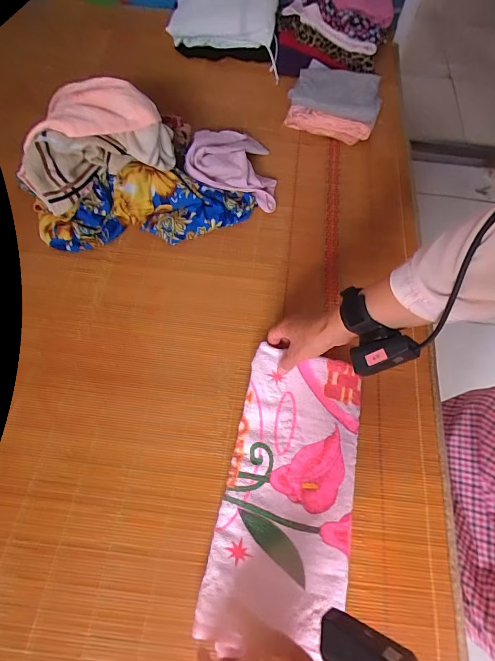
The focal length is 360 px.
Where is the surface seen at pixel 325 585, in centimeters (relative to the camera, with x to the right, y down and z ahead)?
(9.1, 29.6, 41.3)

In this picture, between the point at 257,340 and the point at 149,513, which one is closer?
the point at 149,513

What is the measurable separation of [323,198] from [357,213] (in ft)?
0.248

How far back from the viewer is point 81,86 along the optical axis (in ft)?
1.936

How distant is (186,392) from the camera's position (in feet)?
1.762

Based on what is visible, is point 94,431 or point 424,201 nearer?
point 94,431

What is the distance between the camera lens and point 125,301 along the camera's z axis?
0.594 meters

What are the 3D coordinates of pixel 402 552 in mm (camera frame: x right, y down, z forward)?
(202, 287, 461)

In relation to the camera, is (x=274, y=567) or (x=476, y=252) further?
(x=274, y=567)

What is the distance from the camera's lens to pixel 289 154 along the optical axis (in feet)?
2.501

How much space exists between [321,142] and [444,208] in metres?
1.159

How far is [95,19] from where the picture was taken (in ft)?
2.734

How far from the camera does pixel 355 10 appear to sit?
791 mm

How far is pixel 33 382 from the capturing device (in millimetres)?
535

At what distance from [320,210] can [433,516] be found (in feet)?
1.805

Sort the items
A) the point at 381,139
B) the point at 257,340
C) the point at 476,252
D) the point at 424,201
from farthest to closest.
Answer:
the point at 424,201
the point at 381,139
the point at 257,340
the point at 476,252

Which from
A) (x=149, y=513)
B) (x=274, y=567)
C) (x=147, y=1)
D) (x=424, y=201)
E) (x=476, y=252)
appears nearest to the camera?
(x=476, y=252)

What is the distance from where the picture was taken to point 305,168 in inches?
29.67

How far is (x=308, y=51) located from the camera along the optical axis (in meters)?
0.809

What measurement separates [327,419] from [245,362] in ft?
0.499

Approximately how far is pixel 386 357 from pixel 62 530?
1.484ft

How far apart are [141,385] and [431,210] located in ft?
5.404

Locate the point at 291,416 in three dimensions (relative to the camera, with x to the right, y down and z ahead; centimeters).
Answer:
(6.3, 12.2, 50.5)
